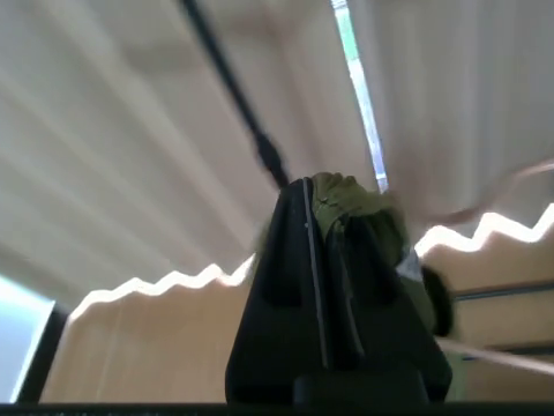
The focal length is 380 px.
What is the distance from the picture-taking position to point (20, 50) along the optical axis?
675 millimetres

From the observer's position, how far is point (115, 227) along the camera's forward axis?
114.7cm

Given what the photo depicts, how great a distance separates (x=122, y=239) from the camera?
3.982ft

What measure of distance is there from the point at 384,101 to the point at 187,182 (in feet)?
1.690

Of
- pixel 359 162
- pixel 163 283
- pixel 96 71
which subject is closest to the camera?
pixel 96 71

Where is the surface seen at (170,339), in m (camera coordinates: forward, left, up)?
(1.380, 0.388, -0.477)

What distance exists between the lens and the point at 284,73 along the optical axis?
0.722 metres

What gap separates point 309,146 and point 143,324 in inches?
39.99

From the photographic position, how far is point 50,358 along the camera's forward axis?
151.4cm

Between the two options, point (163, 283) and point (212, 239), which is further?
point (163, 283)

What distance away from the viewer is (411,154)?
85.9 centimetres

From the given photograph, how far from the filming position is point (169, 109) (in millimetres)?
759

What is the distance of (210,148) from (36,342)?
119.5 cm

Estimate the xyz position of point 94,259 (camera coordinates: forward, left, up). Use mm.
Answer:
(1335, 641, -180)

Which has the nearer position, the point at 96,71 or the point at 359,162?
the point at 96,71

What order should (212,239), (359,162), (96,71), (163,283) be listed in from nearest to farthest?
(96,71) → (359,162) → (212,239) → (163,283)

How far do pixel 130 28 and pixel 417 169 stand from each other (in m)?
0.672

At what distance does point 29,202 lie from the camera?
3.462ft

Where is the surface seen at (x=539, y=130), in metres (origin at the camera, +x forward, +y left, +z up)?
(0.782, -0.559, 0.166)

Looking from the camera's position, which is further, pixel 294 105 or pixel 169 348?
pixel 169 348

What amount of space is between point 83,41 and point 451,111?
0.702m

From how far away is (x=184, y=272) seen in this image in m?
1.400

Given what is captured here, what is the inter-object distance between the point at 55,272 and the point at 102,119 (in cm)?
85.9
